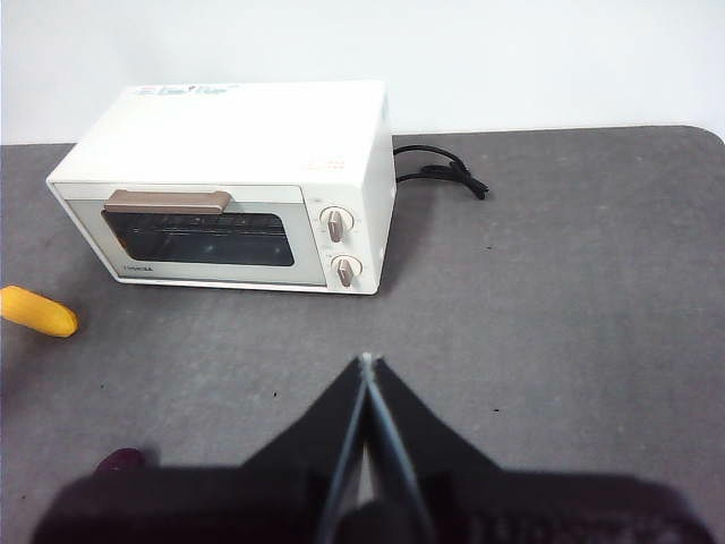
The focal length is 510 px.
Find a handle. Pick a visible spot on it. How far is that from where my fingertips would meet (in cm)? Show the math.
Where the fingertips would meet: at (371, 368), depth ≈ 13.4 cm
Handle: at (125, 201), depth ≈ 54.6 cm
Ahead = object depth − fingertip depth = 54.6 − 13.4 = 41.2 cm
Right of the fingertips ≈ -26.2 cm
Down from the fingertips ≈ -10.0 cm
Total distance = √(ahead² + right² + down²) = √(41.2² + (-26.2)² + (-10.0)²) = 49.8 cm
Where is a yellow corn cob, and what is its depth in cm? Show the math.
Pixel: (26, 308)
Edge pixels: (31, 326), (43, 297)
Size in the image = √((43 − 31)² + (326 − 297)²) = 31 px
Physical size ≈ 3.9 cm
Distance from the camera = focal length × physical size ÷ size in the image = 510 × 3.9 ÷ 31 = 64.2 cm
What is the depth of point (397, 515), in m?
0.09
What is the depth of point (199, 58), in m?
0.84
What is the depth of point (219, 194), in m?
0.54
